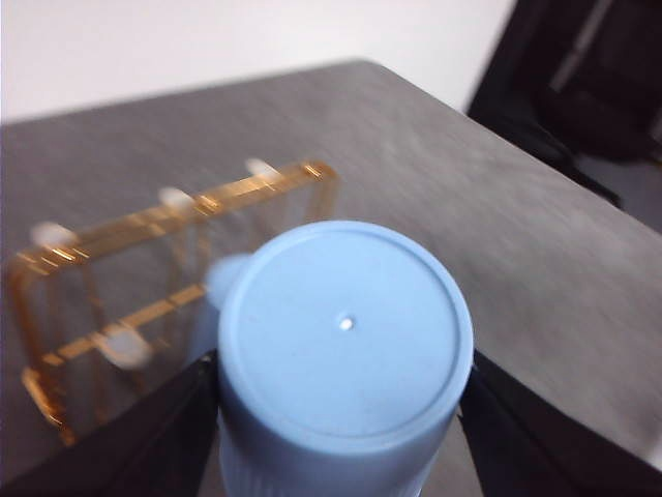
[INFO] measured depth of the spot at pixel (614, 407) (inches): 19.2
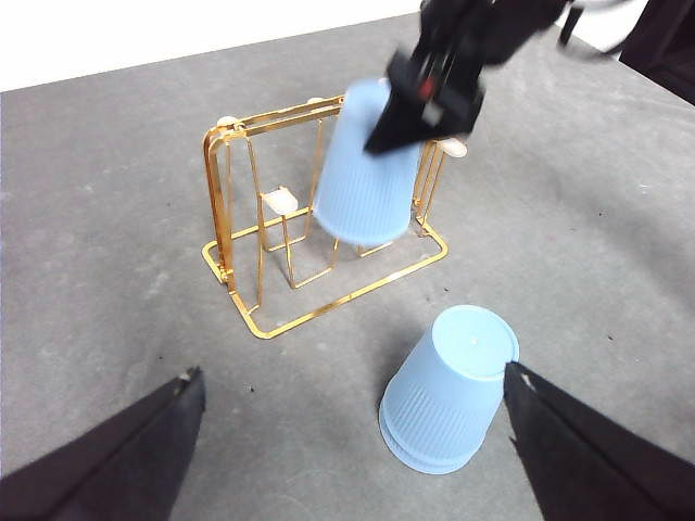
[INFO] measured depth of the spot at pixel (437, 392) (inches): 12.4
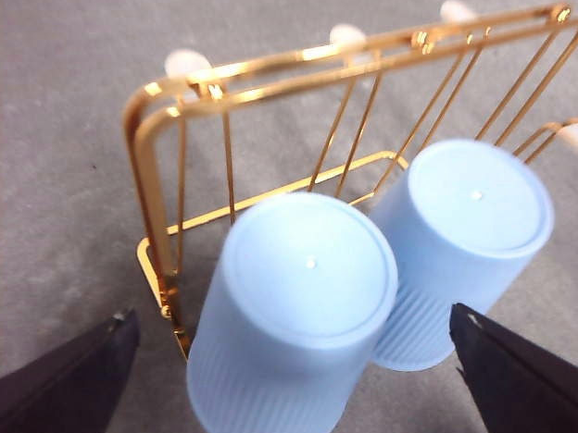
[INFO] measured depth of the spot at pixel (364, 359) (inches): 5.7
